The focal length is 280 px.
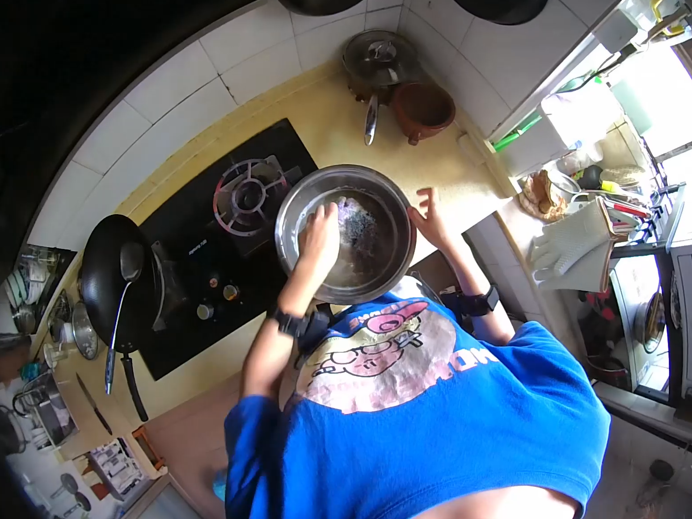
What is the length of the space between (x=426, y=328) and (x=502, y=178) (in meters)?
0.540

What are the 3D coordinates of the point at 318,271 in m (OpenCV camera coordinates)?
(-0.043, 0.018, 0.422)

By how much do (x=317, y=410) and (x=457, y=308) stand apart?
312 millimetres

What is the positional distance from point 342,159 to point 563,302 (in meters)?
0.807

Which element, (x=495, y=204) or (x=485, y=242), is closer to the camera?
(x=495, y=204)

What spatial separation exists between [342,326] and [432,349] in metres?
0.183

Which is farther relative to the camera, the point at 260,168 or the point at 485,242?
the point at 485,242

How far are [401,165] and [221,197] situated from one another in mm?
465

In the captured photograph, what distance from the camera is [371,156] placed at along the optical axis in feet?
2.181

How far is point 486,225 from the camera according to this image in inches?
32.82

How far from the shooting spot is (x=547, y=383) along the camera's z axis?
19.5 cm

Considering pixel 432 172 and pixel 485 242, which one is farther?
pixel 485 242

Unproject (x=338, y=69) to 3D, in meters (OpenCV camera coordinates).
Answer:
(-0.037, -0.541, 0.652)

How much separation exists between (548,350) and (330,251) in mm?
346

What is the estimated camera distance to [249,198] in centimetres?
59.4

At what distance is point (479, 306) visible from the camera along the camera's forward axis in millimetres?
411

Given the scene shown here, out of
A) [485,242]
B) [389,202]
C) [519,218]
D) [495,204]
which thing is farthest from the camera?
[485,242]

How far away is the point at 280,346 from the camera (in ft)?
1.244

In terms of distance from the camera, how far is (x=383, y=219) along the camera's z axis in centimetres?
59.2

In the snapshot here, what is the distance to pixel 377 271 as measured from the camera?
59.5 cm

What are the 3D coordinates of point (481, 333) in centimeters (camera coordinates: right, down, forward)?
(22.8, 12.7, 41.4)

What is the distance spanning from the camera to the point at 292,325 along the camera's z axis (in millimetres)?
390

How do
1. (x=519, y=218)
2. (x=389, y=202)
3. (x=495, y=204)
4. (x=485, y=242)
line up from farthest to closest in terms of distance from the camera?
1. (x=485, y=242)
2. (x=519, y=218)
3. (x=495, y=204)
4. (x=389, y=202)
